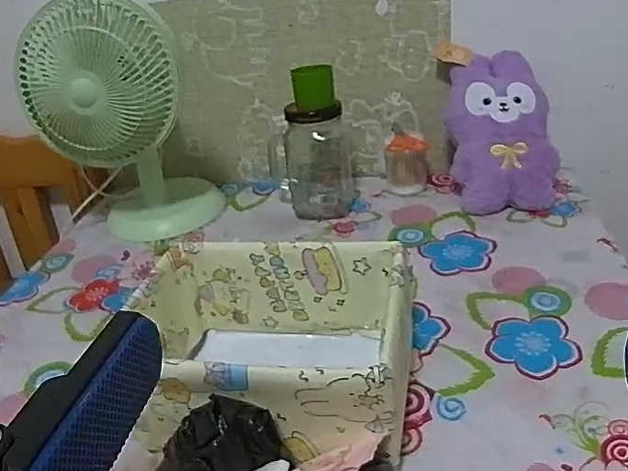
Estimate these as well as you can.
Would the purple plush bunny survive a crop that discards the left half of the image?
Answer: yes
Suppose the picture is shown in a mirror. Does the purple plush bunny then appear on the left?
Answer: yes
